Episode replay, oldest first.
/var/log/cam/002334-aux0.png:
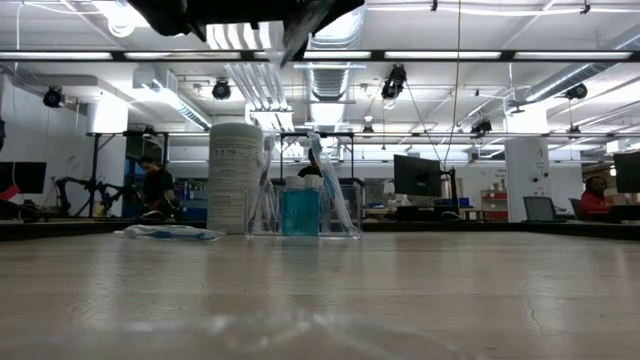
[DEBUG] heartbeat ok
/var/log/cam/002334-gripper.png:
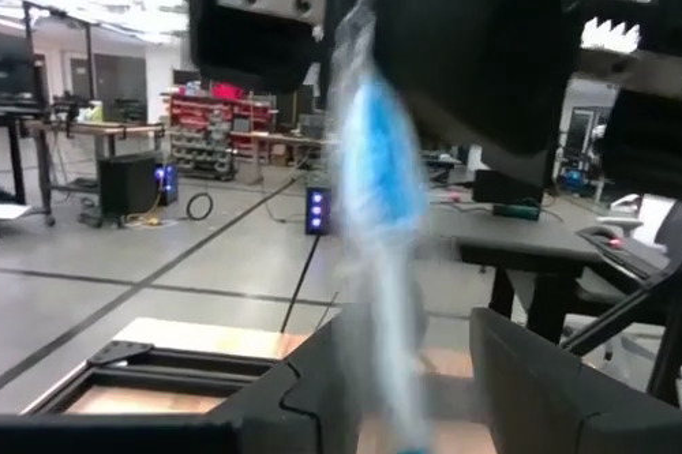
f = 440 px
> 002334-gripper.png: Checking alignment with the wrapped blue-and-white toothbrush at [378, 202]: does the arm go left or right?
left
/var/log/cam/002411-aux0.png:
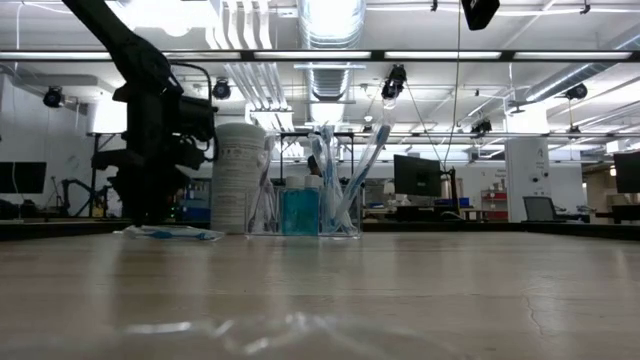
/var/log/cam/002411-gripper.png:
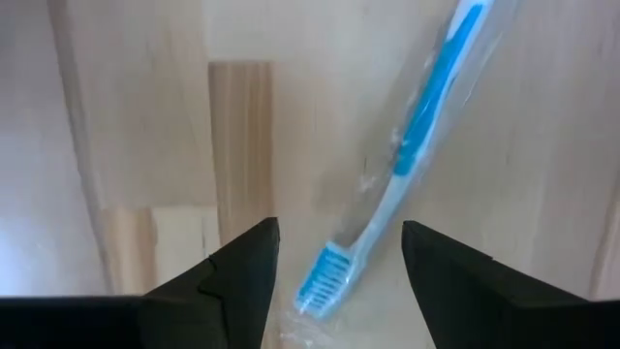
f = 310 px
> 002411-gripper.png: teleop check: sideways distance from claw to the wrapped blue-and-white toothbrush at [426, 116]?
0.030 m to the right
